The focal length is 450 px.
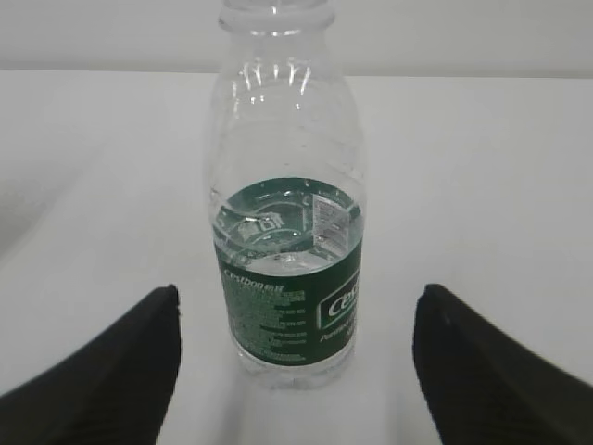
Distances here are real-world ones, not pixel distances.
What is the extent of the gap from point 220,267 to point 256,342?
3.7 centimetres

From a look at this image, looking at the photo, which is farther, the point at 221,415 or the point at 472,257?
the point at 472,257

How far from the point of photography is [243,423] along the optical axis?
0.20 meters

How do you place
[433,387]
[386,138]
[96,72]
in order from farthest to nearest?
[96,72]
[386,138]
[433,387]

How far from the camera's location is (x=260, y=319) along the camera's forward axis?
0.569 feet

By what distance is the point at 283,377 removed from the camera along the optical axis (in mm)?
196

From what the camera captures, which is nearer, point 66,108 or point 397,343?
point 397,343

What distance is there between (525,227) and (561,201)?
0.137ft

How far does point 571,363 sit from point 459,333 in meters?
0.16

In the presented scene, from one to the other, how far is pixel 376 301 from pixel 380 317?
1.0 centimetres

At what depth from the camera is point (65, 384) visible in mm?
74

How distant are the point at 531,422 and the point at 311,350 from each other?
121mm

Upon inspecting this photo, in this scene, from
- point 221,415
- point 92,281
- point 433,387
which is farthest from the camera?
point 92,281

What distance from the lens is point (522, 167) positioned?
337mm

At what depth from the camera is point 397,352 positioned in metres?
0.22

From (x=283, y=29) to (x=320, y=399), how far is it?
14.45 inches

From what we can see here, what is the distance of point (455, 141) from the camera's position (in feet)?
1.21

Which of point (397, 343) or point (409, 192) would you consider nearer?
point (397, 343)

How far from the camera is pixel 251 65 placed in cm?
48.5

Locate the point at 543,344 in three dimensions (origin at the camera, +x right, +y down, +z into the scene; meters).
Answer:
(0.119, 0.067, 0.223)

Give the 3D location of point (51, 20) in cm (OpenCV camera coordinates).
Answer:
(-25.4, -19.1, 47.2)

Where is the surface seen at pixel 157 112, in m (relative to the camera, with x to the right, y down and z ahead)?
(-0.129, -0.086, 0.418)

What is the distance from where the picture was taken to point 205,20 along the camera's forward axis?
459mm
